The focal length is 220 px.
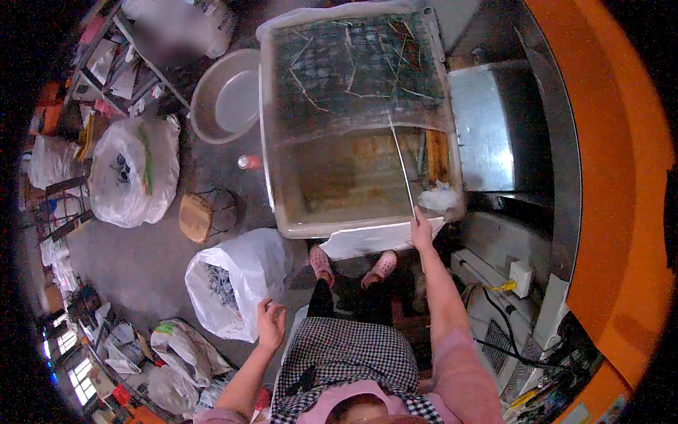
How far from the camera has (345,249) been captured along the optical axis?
3.428 ft

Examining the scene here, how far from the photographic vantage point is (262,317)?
44.6cm

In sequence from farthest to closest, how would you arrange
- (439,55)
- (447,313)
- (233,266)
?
(439,55)
(233,266)
(447,313)

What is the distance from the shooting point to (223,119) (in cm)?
102.4

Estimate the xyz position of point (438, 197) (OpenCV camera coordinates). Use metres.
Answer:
(0.367, -0.088, 0.843)

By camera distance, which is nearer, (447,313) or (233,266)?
(447,313)

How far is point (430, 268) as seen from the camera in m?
0.492

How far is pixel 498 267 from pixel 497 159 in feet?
1.360

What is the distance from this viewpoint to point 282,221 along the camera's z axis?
0.900 m

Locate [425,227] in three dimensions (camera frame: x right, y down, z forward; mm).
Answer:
(207, 23, 568)

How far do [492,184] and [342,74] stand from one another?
0.774m

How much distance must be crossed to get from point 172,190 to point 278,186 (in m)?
0.856

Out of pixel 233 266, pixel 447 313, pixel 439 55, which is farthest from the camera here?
pixel 439 55

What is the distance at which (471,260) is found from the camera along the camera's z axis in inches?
30.83

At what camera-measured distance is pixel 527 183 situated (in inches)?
24.08

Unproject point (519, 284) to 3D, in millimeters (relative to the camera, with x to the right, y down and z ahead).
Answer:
(492, 190, 464)

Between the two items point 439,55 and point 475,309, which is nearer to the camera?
point 475,309

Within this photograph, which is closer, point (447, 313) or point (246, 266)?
point (447, 313)

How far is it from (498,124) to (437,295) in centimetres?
70.6

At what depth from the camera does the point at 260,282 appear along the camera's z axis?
2.271 feet

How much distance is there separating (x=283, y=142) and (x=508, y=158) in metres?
0.930

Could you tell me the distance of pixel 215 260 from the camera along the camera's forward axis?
28.54 inches

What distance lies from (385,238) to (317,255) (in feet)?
1.204
